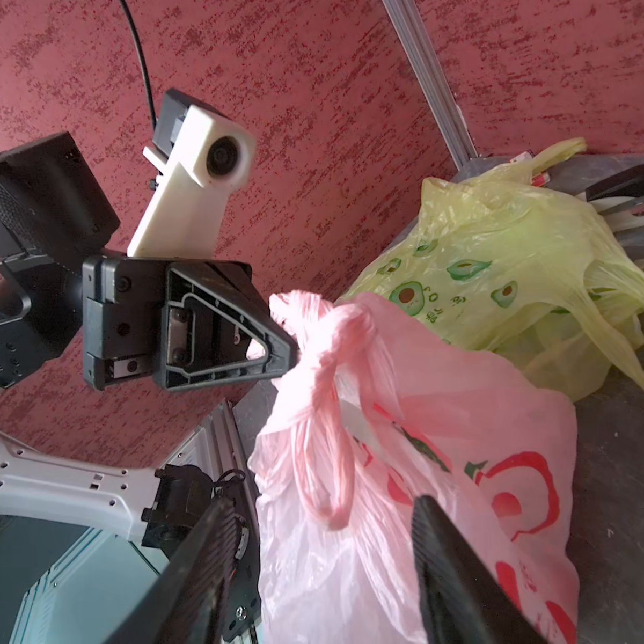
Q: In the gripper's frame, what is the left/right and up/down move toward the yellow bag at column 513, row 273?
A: right by 24.5 cm, down by 7.2 cm
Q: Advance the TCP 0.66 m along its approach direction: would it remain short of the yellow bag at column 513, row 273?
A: no
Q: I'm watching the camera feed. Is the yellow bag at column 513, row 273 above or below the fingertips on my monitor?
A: above
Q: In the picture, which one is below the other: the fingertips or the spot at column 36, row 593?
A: the spot at column 36, row 593
